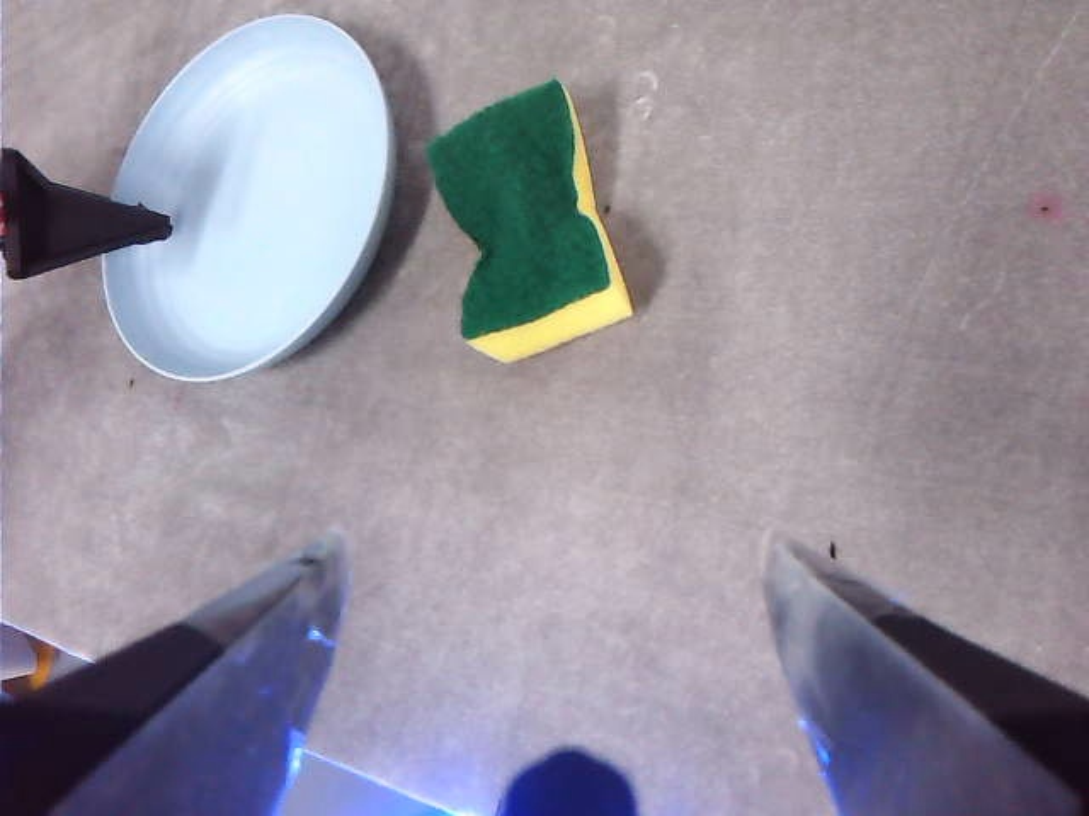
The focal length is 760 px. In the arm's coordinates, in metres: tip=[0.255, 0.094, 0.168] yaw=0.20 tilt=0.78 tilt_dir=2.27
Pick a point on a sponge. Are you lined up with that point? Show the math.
Sponge: at (547, 288)
Going straight down, the gripper lands at: (745, 599)
Error right in the picture ≈ -0.061 m
Error up in the picture ≈ 0.113 m
Picture right, in the arm's axes = (cos(yaw), sin(yaw)) = (cos(0.20), sin(0.20)) = (0.980, 0.199)
Picture up, in the arm's axes = (-sin(yaw), cos(yaw)) = (-0.199, 0.980)
Move = error right × picture right + error up × picture up = -0.061 × (0.980, 0.199) + 0.113 × (-0.199, 0.980) = (-0.082, 0.099) m
Goal = tip + move = (0.255, 0.094) + (-0.082, 0.099) = (0.173, 0.193) m
Distance to move = √((-0.082)² + 0.099²) = 0.129 m
Lined up (within 0.02 m)? 0.129 ≥ 0.02, so no
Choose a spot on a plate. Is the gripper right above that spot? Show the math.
Plate: at (262, 148)
Going straight down, the gripper lands at: (745, 599)
Error right in the picture ≈ -0.246 m
Error up in the picture ≈ 0.241 m
Picture right, in the arm's axes = (cos(yaw), sin(yaw)) = (cos(0.20), sin(0.20)) = (0.980, 0.199)
Picture up, in the arm's axes = (-sin(yaw), cos(yaw)) = (-0.199, 0.980)
Move = error right × picture right + error up × picture up = -0.246 × (0.980, 0.199) + 0.241 × (-0.199, 0.980) = (-0.289, 0.187) m
Goal = tip + move = (0.255, 0.094) + (-0.289, 0.187) = (-0.034, 0.281) m
Distance to move = √((-0.289)² + 0.187²) = 0.344 m
Lined up (within 0.02 m)? 0.344 ≥ 0.02, so no
